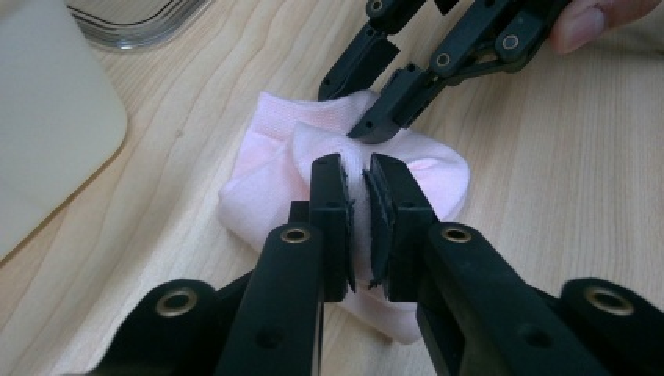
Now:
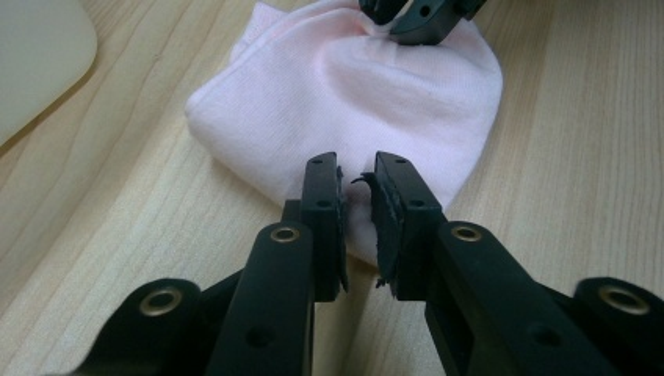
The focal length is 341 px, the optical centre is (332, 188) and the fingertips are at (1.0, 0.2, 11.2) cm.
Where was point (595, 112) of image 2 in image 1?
[562, 186]
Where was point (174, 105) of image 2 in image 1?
[194, 180]
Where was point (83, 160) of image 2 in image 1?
[115, 231]
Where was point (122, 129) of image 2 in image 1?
[149, 202]
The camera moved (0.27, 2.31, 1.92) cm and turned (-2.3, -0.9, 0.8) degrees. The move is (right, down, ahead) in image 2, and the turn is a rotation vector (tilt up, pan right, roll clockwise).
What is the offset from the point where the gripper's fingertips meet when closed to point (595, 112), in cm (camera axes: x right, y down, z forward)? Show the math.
Match in image 1: (562, 186)
Lens distortion: small
With the camera's turn undone = (562, 186) rotated by (2.3, 0.9, -0.8) degrees = (570, 169)
Shift in y = 169 - 112 = 57 px
Pixels from centre = 169 - 188 = -19 px
Depth = (focal length * move down - pixels from centre * move ahead) / shift = (341 * 2.31 - (-19) * 1.92) / 57 = (787.71 - (-36.48)) / 57 = 824.19 / 57 = 14.5 cm
Right of the camera = (x - centre x) * depth / focal length = (595 - 332) * 14.5 / 341 = 11.2 cm
Down from the camera = (y - centre y) * depth / focal length = (112 - 188) * 14.5 / 341 = -3.2 cm
From the fingertips = (right, down, depth) - fingertips = (11.2, -3.2, 14.5) - (1.0, 0.2, 11.2) = (10.2, -3.4, 3.3) cm
Is that point where the fingertips would close? no
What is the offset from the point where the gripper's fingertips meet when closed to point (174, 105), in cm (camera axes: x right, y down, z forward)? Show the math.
Match in image 1: (194, 180)
Lens distortion: small
With the camera's turn undone = (194, 180) rotated by (2.3, 0.9, -0.8) degrees = (200, 168)
Shift in y = 168 - 105 = 63 px
Pixels from centre = 168 - 188 = -20 px
Depth = (focal length * move down - pixels from centre * move ahead) / shift = (341 * 2.31 - (-20) * 1.92) / 63 = (787.71 - (-38.4)) / 63 = 826.11 / 63 = 13.1 cm
Right of the camera = (x - centre x) * depth / focal length = (174 - 332) * 13.1 / 341 = -6.1 cm
Down from the camera = (y - centre y) * depth / focal length = (105 - 188) * 13.1 / 341 = -3.2 cm
From the fingertips = (right, down, depth) - fingertips = (-6.1, -3.2, 13.1) - (1.0, 0.2, 11.2) = (-7.1, -3.4, 1.9) cm
Is that point where the fingertips would close? no
